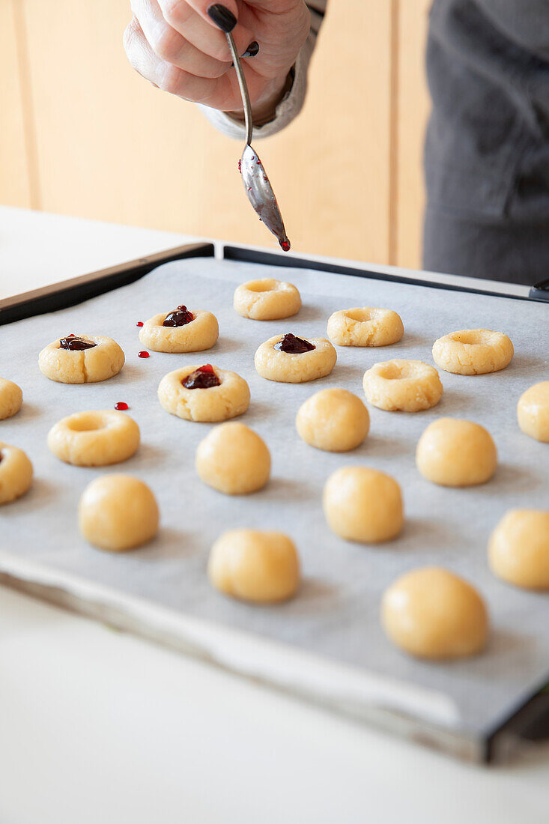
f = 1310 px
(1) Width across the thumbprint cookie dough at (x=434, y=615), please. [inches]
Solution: 1.4 inches
